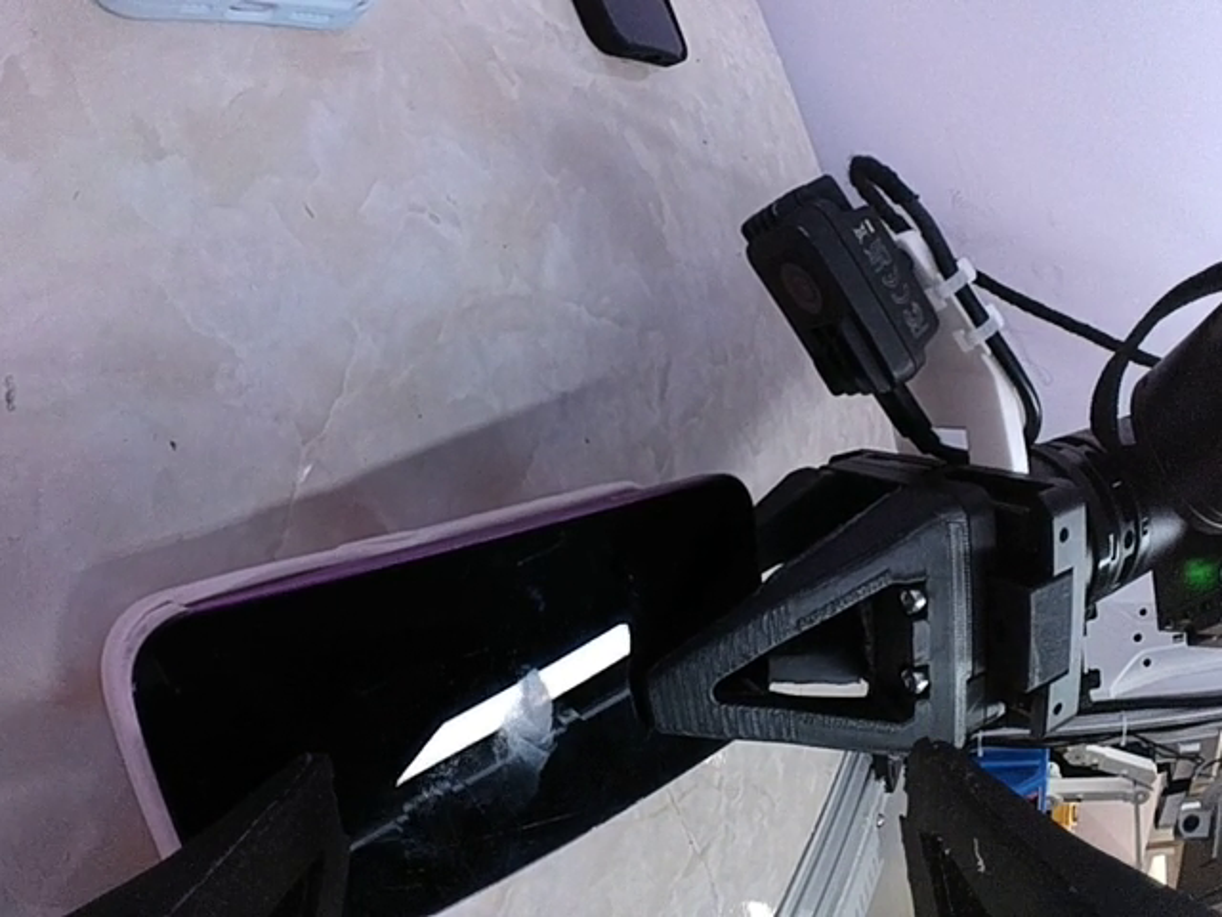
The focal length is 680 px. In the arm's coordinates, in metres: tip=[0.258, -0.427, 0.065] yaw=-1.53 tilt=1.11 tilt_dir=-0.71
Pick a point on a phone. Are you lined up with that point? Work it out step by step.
Phone: pixel (638, 29)
Spot straight below the gripper: (469, 766)
Offset right in the image ≈ 0.080 m
Offset up in the image ≈ 0.264 m
Image right, in the arm's axes = (cos(yaw), sin(yaw)) = (cos(-1.53), sin(-1.53)) = (0.041, -0.999)
Image up, in the arm's axes = (-sin(yaw), cos(yaw)) = (0.999, 0.041)
Move = offset right × image right + offset up × image up = 0.080 × (0.041, -0.999) + 0.264 × (0.999, 0.041) = (0.267, -0.069) m
Goal = tip + move = (0.258, -0.427) + (0.267, -0.069) = (0.525, -0.496) m
Distance to move = √(0.267² + (-0.069)²) = 0.276 m
Lined up (within 0.02 m)? 0.276 ≥ 0.02, so no
